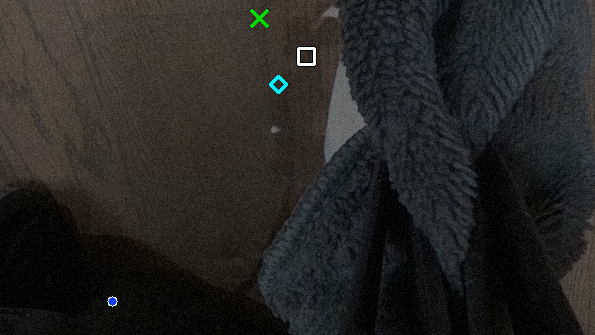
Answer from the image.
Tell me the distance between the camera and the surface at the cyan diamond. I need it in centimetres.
49.3
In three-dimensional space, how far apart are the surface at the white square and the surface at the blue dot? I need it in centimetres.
27.0
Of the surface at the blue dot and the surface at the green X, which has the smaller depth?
surface at the green X
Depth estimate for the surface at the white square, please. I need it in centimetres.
47.8
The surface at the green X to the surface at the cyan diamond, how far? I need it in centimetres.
5.3
